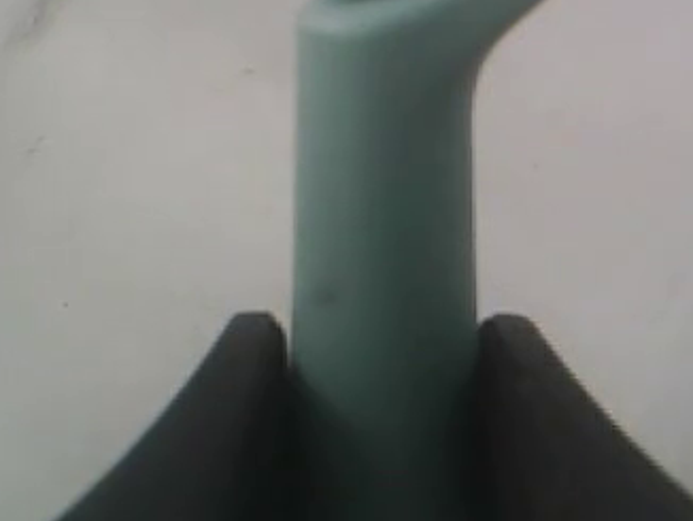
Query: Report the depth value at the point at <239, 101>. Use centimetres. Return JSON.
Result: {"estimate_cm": 25.1}
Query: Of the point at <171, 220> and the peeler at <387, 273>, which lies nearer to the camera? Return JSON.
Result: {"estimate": "peeler at <387, 273>"}
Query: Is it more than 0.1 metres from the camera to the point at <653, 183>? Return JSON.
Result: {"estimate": true}
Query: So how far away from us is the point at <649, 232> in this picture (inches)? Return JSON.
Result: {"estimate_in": 9.8}
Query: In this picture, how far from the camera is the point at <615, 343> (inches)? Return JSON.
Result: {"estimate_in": 9.8}
